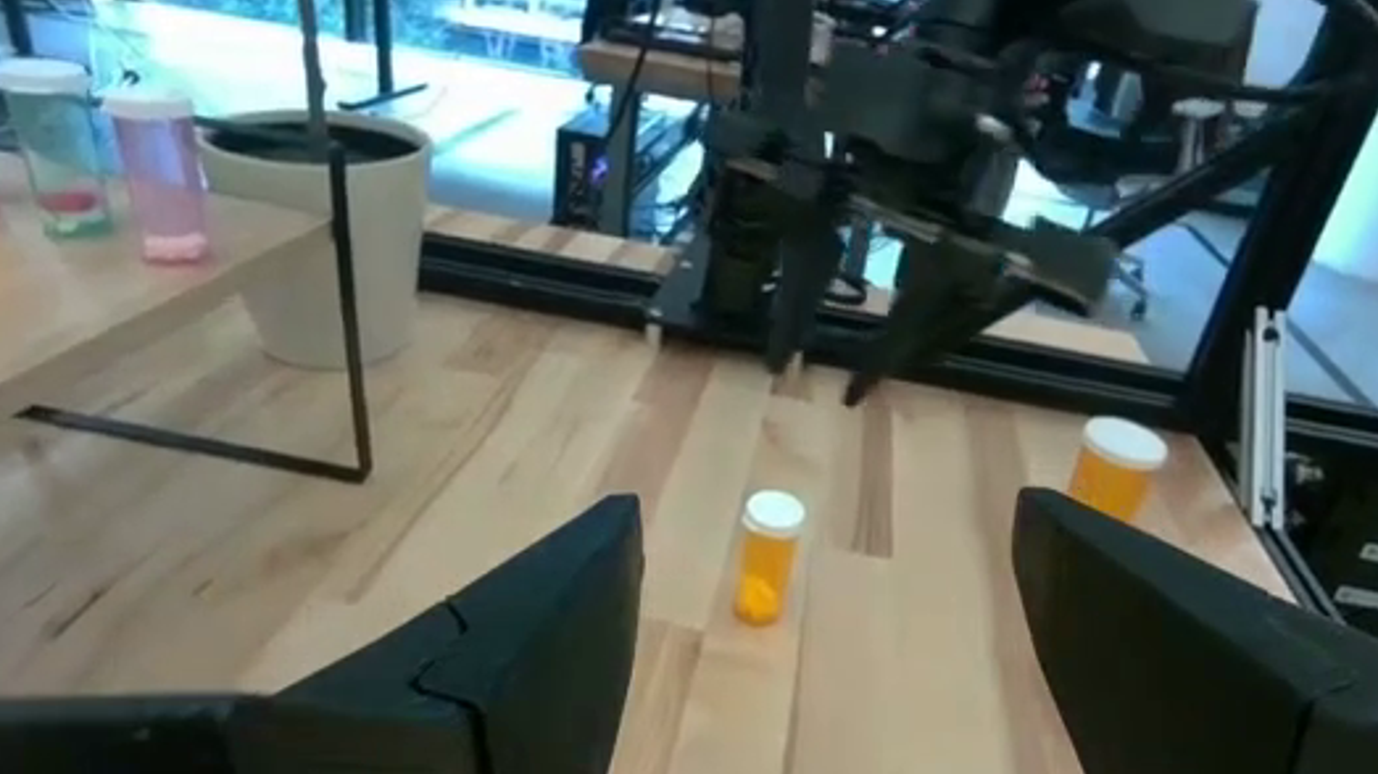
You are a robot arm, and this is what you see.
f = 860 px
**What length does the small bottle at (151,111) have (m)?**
It's about 0.061 meters long.

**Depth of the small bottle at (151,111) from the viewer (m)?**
It's 0.299 meters away.

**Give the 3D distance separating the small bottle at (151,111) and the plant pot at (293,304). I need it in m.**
roughly 0.242 meters

